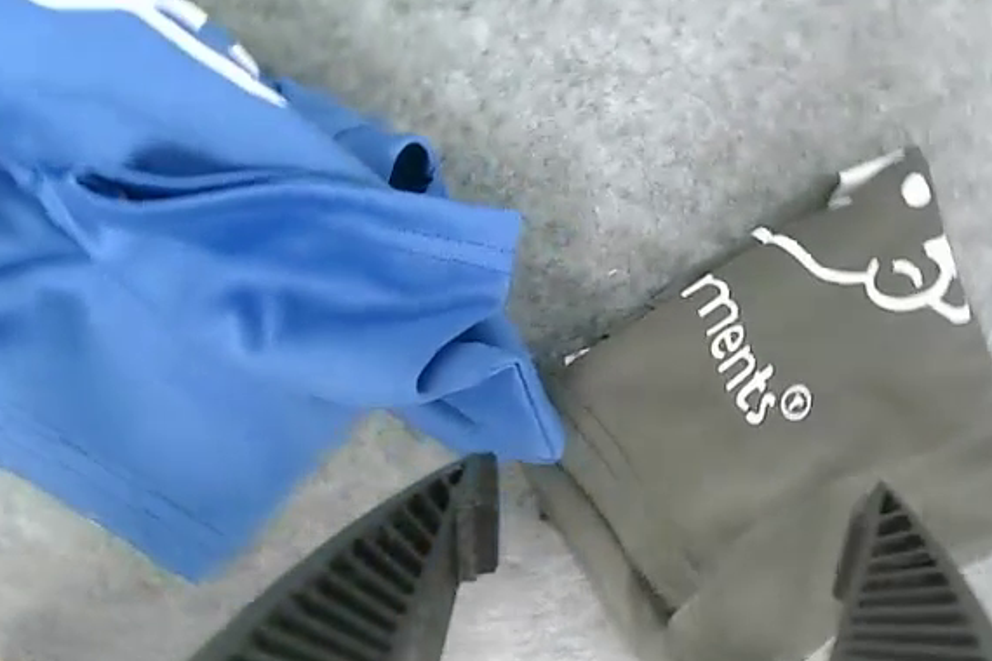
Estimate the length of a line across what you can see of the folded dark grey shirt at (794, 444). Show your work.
True size ~ 17.0 cm
Opposite edges: (593, 585), (977, 317)
Size in the image = sqrt((977 - 593)**2 + (585 - 317)**2) = 468 px
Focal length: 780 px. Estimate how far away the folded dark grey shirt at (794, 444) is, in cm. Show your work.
Distance from the camera = focal length * true size / size in the image = 780 * 17.0 / 468 = 28.3 cm
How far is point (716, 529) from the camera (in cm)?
28.2
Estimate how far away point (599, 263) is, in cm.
26.7
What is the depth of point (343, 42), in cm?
23.4
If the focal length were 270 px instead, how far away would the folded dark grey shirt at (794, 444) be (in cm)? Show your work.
Distance from the camera = focal length * true size / size in the image = 270 * 17.0 / 468 = 9.8 cm
